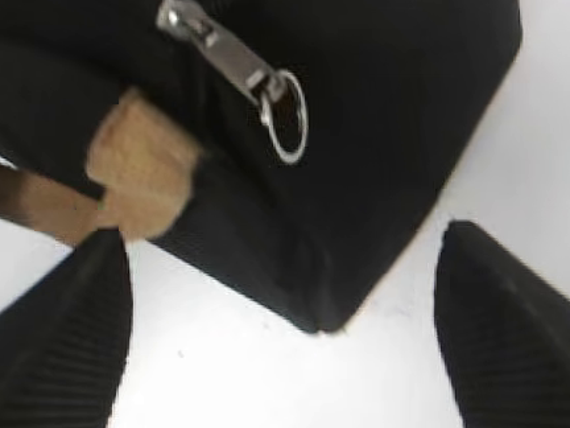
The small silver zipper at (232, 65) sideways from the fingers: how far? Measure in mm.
left: 10
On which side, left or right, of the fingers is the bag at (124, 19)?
left
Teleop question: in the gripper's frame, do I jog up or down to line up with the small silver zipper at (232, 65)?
up
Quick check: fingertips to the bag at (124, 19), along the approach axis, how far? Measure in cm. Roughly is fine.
4
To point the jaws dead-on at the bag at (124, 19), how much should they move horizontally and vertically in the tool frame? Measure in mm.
left: 34, up: 40
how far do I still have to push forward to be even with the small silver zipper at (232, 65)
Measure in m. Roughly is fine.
0.03
